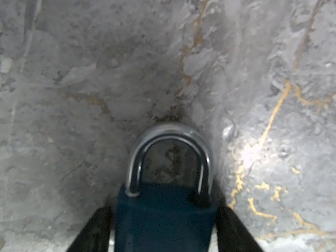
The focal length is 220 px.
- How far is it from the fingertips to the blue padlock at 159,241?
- I estimate 1.3 centimeters.
